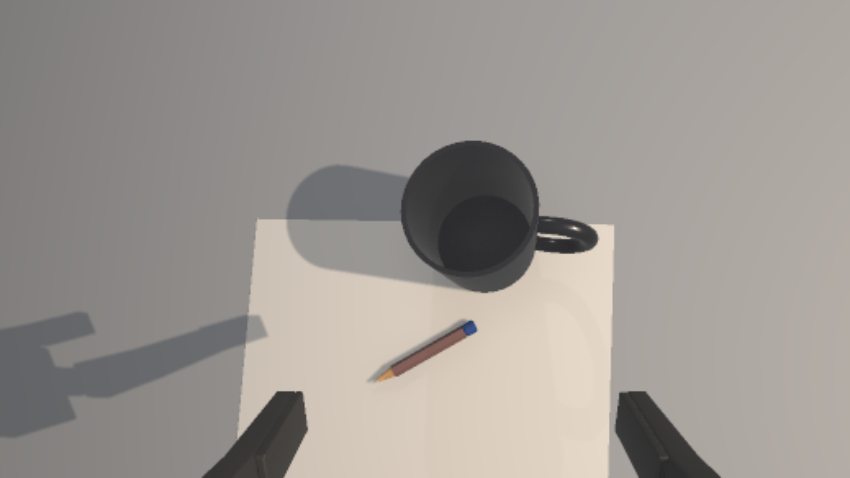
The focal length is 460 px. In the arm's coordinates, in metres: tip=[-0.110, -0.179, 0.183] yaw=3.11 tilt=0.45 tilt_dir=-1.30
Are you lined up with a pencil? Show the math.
Pencil: at (429, 351)
Spot straight below the gripper: (499, 366)
Error right in the picture ≈ -0.049 m
Error up in the picture ≈ 0.010 m
Picture right, in the arm's axes = (cos(yaw), sin(yaw)) = (cos(3.11), sin(3.11)) = (-1.000, 0.032)
Picture up, in the arm's axes = (-sin(yaw), cos(yaw)) = (-0.032, -1.000)
Move = error right × picture right + error up × picture up = -0.049 × (-1.000, 0.032) + 0.010 × (-0.032, -1.000) = (0.049, -0.012) m
New position = tip + move = (-0.110, -0.179) + (0.049, -0.012) = (-0.061, -0.191) m
Distance to move = √(0.049² + (-0.012)²) = 0.050 m
Lined up (within 0.02 m)? 0.050 ≥ 0.02, so no
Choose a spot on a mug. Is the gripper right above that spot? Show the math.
Mug: at (482, 216)
Spot straight below the gripper: (499, 366)
Error right in the picture ≈ -0.011 m
Error up in the picture ≈ 0.110 m
Picture right, in the arm's axes = (cos(yaw), sin(yaw)) = (cos(3.11), sin(3.11)) = (-1.000, 0.032)
Picture up, in the arm's axes = (-sin(yaw), cos(yaw)) = (-0.032, -1.000)
Move = error right × picture right + error up × picture up = -0.011 × (-1.000, 0.032) + 0.110 × (-0.032, -1.000) = (0.007, -0.110) m
New position = tip + move = (-0.110, -0.179) + (0.007, -0.110) = (-0.103, -0.289) m
Distance to move = √(0.007² + (-0.110)²) = 0.110 m
Lined up (within 0.02 m)? 0.110 ≥ 0.02, so no
